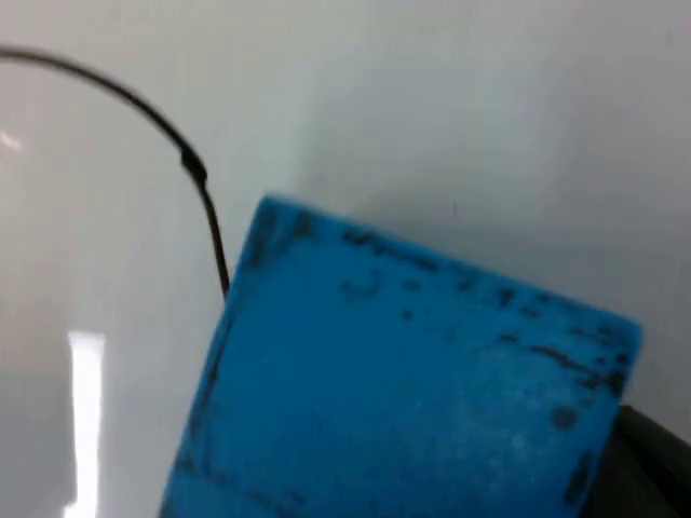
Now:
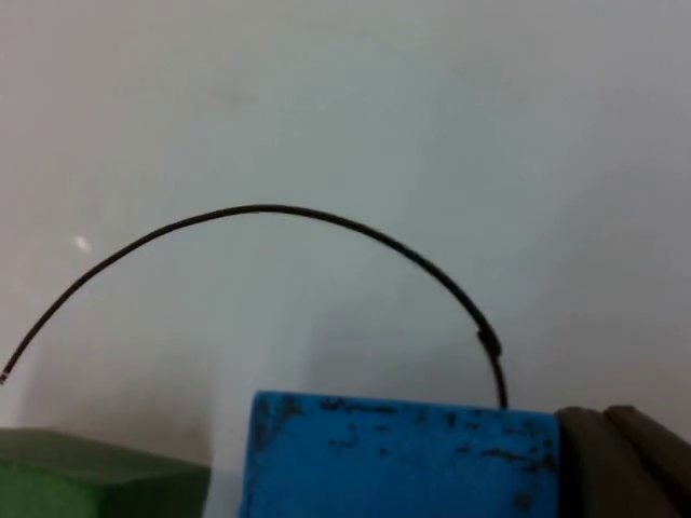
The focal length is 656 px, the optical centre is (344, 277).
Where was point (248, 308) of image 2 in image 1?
out of view
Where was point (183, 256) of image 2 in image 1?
out of view
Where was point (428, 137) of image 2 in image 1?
out of view
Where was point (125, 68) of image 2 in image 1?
out of view
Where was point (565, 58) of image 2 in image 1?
out of view
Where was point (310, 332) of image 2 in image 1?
[17, 198]
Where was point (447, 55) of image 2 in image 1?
out of view
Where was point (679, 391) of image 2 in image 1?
[398, 183]
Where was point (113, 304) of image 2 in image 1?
out of view
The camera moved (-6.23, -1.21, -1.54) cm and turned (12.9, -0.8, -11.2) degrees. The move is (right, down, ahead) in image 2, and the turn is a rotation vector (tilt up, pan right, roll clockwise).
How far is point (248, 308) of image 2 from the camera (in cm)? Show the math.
In image 1: out of view, so can't triangulate
Estimated depth ~ 17.6 cm
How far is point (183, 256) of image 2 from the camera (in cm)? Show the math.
In image 1: out of view, so can't triangulate
Estimated depth ~ 18.4 cm
